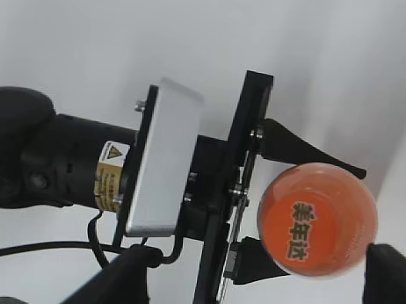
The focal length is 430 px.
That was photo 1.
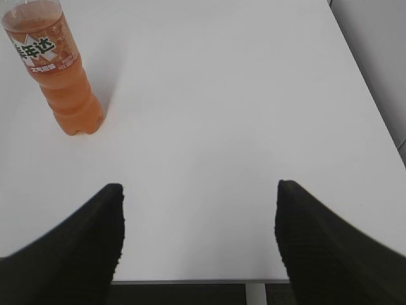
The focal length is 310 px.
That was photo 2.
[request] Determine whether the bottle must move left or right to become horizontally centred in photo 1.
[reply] left
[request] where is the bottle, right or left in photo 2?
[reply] left
